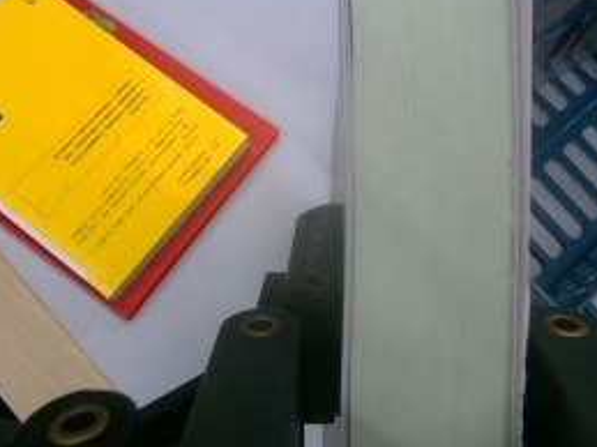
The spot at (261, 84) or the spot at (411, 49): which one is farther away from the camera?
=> the spot at (261, 84)
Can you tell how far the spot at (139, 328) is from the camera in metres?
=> 0.361 m
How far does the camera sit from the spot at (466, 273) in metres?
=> 0.066 m
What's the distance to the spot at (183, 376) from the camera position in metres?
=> 0.353 m
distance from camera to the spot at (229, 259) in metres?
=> 0.371 m
